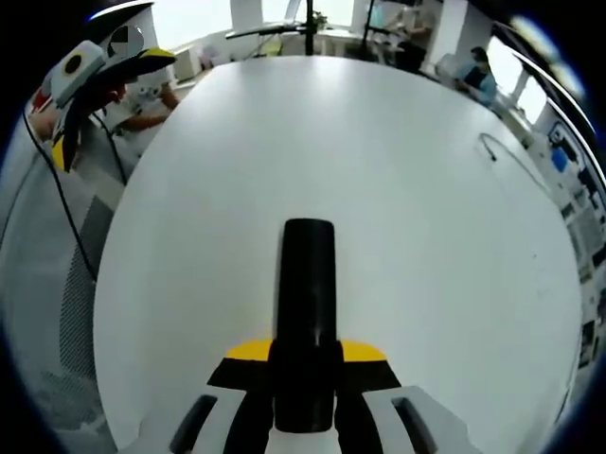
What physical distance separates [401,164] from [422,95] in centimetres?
36.3

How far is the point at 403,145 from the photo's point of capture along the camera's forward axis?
220mm

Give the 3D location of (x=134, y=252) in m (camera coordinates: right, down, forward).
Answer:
(-0.169, 0.010, 0.149)

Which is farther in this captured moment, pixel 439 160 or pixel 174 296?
pixel 439 160

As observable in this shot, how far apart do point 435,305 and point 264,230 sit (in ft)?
0.518

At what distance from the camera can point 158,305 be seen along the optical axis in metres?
0.130

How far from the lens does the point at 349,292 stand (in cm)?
14.2

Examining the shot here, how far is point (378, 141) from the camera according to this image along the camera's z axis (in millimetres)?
219

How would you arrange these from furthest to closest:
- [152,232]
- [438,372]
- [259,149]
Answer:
[259,149], [152,232], [438,372]

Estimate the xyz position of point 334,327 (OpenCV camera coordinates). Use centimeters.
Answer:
(1.8, 5.0, 10.9)

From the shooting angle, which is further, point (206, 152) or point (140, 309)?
point (206, 152)

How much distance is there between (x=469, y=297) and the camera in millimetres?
137

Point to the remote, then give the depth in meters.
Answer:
(309, 293), 0.113 meters

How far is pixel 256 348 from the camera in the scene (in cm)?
9.0

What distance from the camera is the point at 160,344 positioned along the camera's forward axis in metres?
0.117

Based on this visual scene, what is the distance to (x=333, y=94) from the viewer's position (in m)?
0.278

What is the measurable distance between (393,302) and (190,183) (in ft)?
0.733

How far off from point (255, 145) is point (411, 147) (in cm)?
20.2
